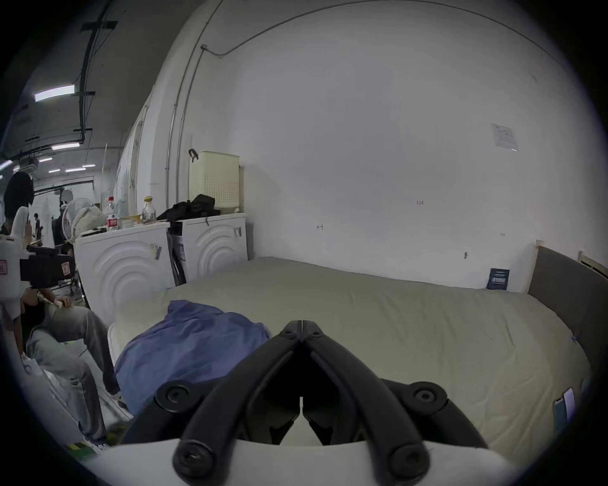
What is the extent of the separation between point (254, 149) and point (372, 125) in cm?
97.9

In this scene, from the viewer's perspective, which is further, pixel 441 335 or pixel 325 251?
pixel 325 251

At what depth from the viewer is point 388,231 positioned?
101.5 centimetres

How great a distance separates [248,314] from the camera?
62.0 centimetres

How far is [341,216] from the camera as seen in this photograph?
3.743 ft

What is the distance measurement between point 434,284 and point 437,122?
3.205 feet

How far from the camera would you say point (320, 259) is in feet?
4.142

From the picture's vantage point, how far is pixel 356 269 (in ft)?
3.764

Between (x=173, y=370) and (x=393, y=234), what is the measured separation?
118.1 centimetres

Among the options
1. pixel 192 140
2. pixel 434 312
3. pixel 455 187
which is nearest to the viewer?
pixel 434 312

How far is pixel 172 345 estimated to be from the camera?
0.393 m

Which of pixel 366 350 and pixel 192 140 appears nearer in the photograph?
pixel 366 350

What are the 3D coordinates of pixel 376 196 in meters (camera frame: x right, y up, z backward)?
(0.437, 0.288, -1.015)

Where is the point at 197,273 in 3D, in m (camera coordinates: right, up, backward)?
(-0.678, -0.190, -1.013)

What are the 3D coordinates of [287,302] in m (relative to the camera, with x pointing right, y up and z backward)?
(-0.071, -0.244, -0.723)

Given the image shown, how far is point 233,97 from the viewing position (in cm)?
139.6

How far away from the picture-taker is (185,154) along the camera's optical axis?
1506 mm

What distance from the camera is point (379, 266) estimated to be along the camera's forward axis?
107.0 centimetres

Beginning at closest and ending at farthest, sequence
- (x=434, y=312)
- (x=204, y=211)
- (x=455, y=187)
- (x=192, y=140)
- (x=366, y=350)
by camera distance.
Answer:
1. (x=366, y=350)
2. (x=434, y=312)
3. (x=455, y=187)
4. (x=204, y=211)
5. (x=192, y=140)

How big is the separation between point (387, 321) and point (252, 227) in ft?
4.235

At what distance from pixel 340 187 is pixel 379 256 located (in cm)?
50.7

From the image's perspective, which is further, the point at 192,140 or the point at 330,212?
the point at 192,140

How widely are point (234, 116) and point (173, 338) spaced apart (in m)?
1.886
